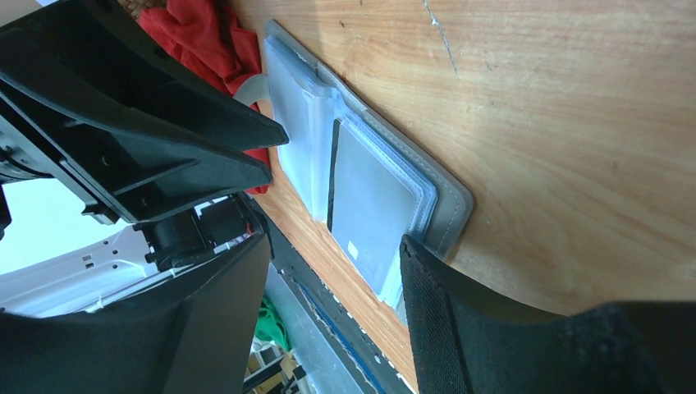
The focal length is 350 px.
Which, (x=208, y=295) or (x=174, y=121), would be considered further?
(x=174, y=121)

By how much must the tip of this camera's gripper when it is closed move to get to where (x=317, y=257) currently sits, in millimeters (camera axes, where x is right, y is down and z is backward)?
(-19, 38, -175)

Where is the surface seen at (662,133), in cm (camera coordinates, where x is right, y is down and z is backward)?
(6.0, -1.2, -6.6)

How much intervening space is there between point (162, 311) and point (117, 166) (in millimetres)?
142

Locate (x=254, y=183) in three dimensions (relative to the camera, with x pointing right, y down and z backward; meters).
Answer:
(-0.047, -0.006, -0.184)

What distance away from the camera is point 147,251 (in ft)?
1.517

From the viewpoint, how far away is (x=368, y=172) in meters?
0.151

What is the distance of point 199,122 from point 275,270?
0.391 m

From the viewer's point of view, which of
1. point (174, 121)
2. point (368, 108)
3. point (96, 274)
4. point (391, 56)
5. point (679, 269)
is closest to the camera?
point (679, 269)

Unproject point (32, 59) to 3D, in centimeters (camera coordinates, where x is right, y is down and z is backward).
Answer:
(-12.8, -5.6, -14.4)

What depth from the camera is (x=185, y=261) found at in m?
0.479

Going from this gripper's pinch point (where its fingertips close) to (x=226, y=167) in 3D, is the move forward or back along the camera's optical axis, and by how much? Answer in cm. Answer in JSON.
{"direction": "forward", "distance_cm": 2.9}

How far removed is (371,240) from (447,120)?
0.079m

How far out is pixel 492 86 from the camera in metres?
0.094

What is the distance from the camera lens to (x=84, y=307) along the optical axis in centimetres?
44.7

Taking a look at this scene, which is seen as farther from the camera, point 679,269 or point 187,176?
point 187,176

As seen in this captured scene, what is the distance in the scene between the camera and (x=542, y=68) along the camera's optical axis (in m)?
0.081

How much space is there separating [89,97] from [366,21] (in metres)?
0.125

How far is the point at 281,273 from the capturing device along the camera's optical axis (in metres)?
0.513

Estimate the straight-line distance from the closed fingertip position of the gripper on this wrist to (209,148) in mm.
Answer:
77

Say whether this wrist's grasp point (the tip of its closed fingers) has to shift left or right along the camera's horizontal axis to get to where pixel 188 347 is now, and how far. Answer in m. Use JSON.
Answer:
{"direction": "left", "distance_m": 0.027}

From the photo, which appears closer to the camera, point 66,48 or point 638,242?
point 638,242

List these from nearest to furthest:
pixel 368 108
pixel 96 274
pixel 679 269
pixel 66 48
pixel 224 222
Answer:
pixel 679 269, pixel 368 108, pixel 66 48, pixel 96 274, pixel 224 222

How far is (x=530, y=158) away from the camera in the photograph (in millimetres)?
92

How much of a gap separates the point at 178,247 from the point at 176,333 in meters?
0.442

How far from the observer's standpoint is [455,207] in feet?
0.391

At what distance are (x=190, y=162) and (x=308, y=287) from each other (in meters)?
0.271
